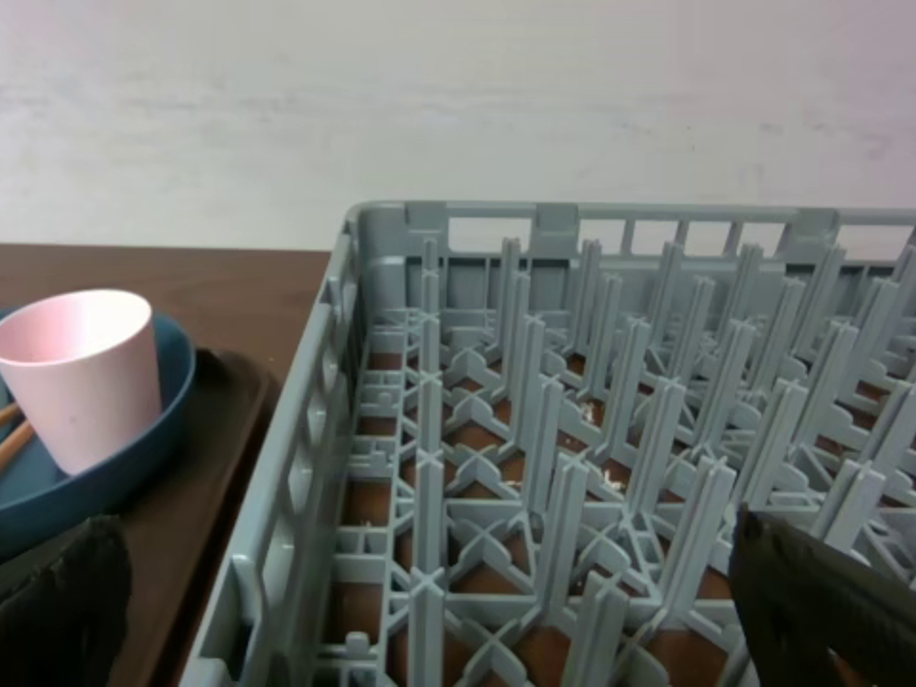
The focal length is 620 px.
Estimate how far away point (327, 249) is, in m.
0.612
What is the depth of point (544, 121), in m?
0.540
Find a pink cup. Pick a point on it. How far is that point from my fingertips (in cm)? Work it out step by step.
Where the fingertips would meet: pixel (414, 568), depth: about 9.5 cm
Pink cup: pixel (67, 371), depth: about 28.3 cm
Ahead = object depth - fingertip depth = 28.3 - 9.5 = 18.8 cm
Right of the fingertips: about -16.0 cm
Down from the fingertips: about -2.1 cm
Straight-line distance = sqrt(ahead^2 + right^2 + down^2) = sqrt(18.8^2 + (-16.0)^2 + (-2.1)^2) = 24.8 cm
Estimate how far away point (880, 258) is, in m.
0.452
